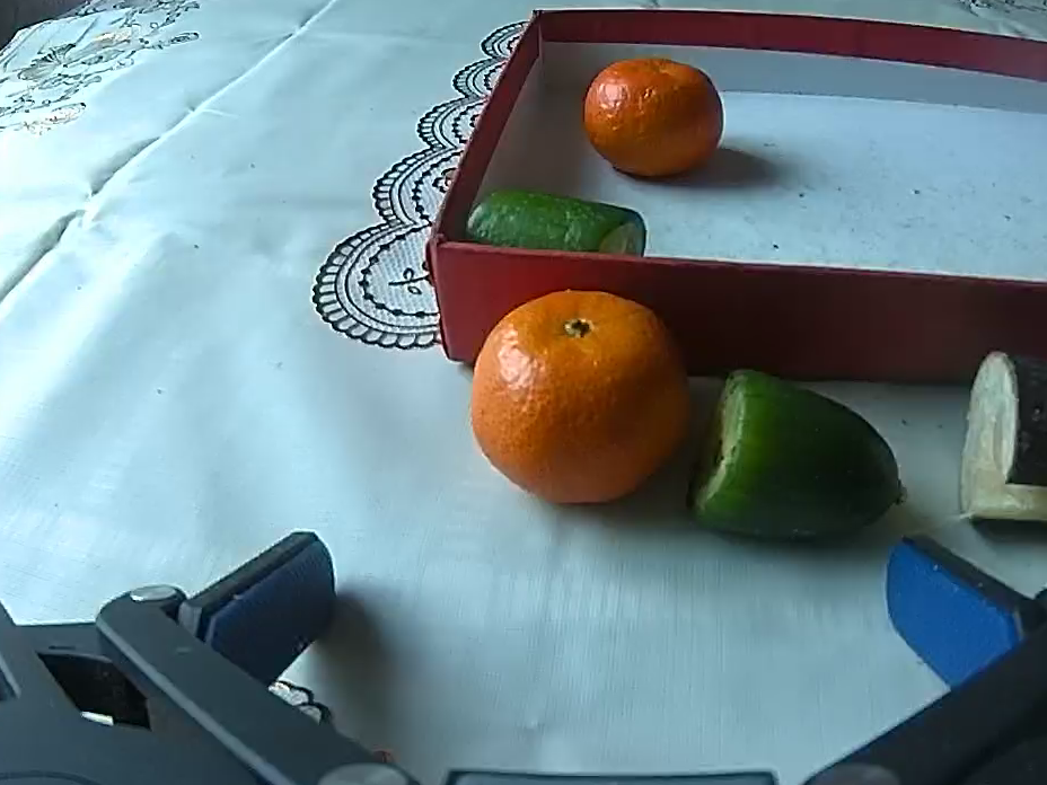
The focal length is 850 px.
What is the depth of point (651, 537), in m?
0.159
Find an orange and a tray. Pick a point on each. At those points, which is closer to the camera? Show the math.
Orange: at (581, 406), depth: about 14.9 cm
Tray: at (907, 203), depth: about 26.0 cm
Compare the depths: 14.9 < 26.0
Closer to the camera: orange
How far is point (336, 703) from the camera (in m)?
0.128
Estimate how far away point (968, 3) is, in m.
0.493
